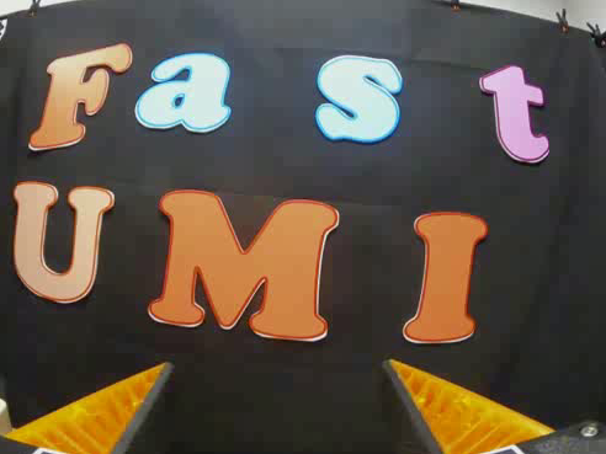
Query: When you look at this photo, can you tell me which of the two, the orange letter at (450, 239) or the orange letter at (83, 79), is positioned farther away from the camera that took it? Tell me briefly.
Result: The orange letter at (83, 79) is the farther one.
